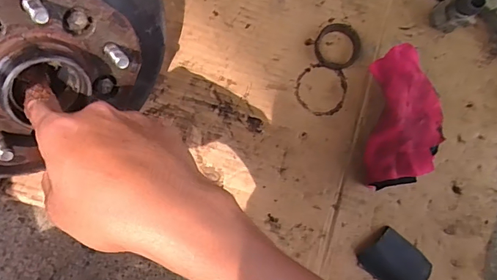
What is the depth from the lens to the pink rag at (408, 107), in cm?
45.0
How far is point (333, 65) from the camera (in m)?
0.47
